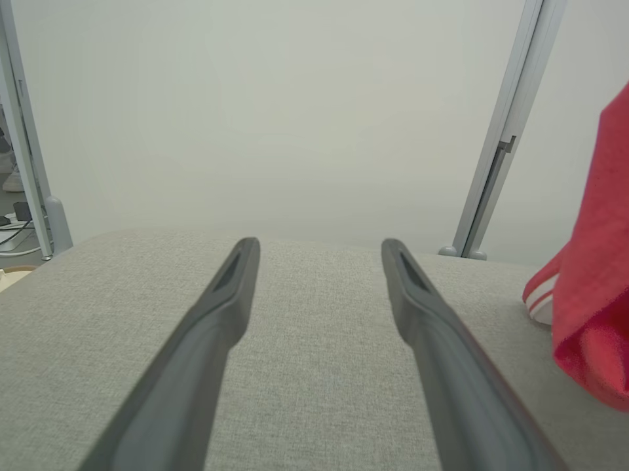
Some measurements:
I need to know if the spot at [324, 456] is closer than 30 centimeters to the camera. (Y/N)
Y
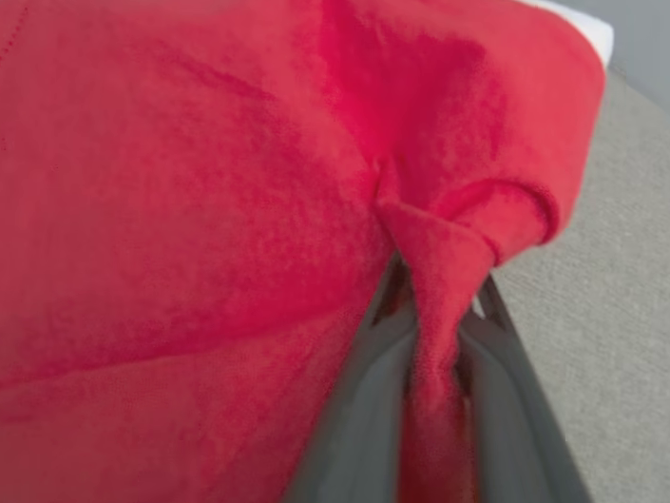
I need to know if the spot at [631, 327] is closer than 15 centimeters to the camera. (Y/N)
N
